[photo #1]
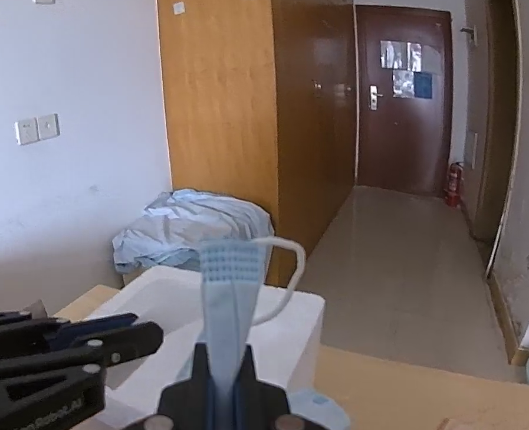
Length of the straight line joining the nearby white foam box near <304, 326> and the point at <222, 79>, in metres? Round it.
approx. 1.5 meters
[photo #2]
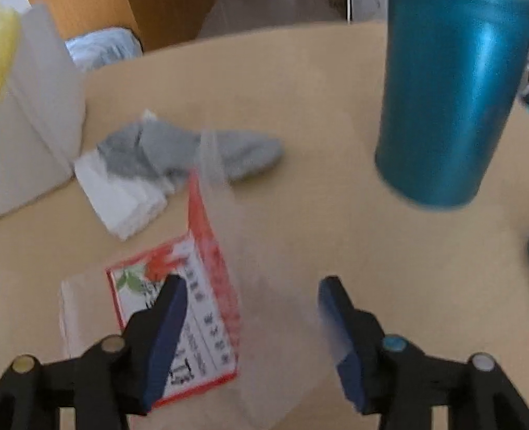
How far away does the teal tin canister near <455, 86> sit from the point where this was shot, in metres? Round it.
approx. 0.1 meters
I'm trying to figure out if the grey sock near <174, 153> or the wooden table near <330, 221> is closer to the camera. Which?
the wooden table
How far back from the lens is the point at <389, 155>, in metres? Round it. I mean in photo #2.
approx. 0.2 meters
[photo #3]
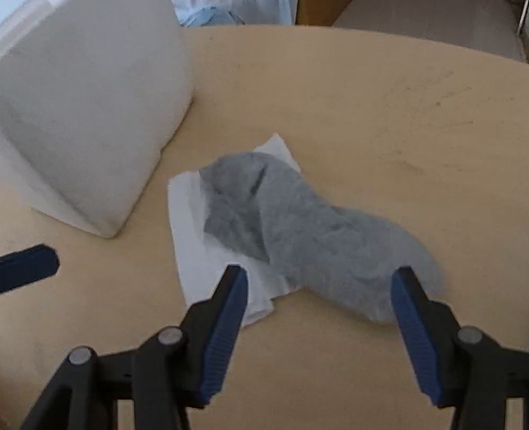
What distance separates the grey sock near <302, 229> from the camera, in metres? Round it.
approx. 0.2 meters
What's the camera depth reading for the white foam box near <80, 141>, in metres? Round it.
approx. 0.2 meters
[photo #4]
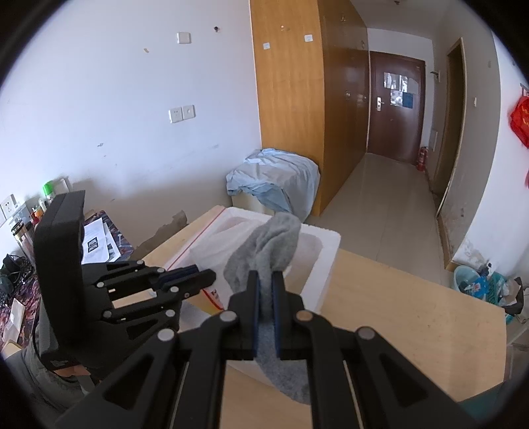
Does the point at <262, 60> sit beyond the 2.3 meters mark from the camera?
no
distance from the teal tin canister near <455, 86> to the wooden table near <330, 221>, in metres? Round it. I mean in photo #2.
approx. 0.1 meters
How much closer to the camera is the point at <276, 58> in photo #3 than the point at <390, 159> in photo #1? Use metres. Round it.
3.4 meters
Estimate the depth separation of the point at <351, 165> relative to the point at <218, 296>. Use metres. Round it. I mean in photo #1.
approx. 3.5 meters
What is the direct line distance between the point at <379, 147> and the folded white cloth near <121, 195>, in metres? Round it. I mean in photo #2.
approx. 0.2 meters
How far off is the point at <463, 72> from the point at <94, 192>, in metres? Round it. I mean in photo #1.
approx. 3.5 meters
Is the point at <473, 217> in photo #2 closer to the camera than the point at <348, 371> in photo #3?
no
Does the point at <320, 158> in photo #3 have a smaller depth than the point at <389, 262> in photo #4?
yes
